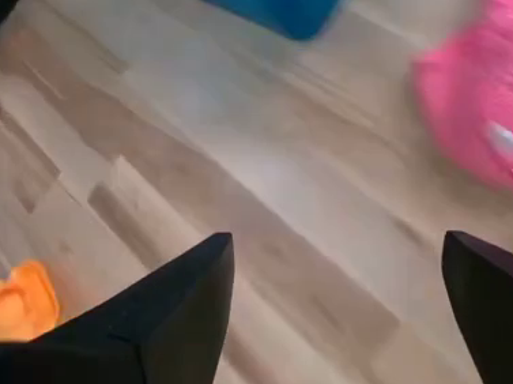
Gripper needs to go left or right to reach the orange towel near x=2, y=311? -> Looks like left.
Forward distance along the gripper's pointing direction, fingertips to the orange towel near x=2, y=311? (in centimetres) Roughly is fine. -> 15cm from the fingertips.
